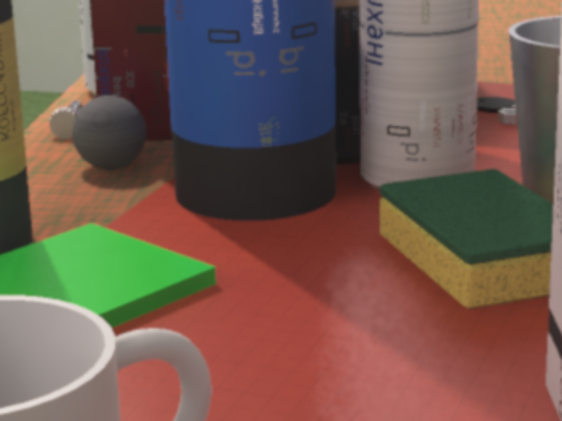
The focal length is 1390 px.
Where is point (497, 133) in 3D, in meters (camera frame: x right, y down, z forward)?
(0.133, -0.048, 0.856)

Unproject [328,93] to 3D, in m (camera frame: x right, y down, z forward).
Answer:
(0.024, -0.061, 0.724)

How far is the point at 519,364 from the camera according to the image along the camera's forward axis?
1.840 ft

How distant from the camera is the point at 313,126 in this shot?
718 millimetres

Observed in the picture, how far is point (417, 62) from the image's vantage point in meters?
0.717

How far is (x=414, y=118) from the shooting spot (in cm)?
72.8

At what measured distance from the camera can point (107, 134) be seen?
0.785 m

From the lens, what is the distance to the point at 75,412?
388 mm

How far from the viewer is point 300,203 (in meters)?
0.726

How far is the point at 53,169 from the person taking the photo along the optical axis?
812mm
